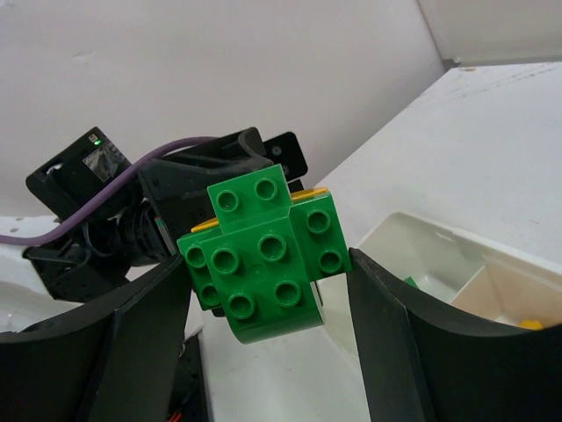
Is the point at (510, 255) less than 100 mm from the camera? Answer yes or no.
=> No.
How far away does the point at (508, 269) sit from the point where this was shot?
=> Approx. 254 mm.
The point at (129, 297) is less than 69 mm from camera, true? Answer yes or no.
=> No.
Which one is closer up, the point at (153, 221) or the point at (443, 401)?
=> The point at (443, 401).
1000 mm: is the point at (409, 146) farther than that from the camera? Answer yes or no.
=> No.
Under 1000 mm from the camera, the point at (302, 88)? Answer yes or no.
=> Yes.
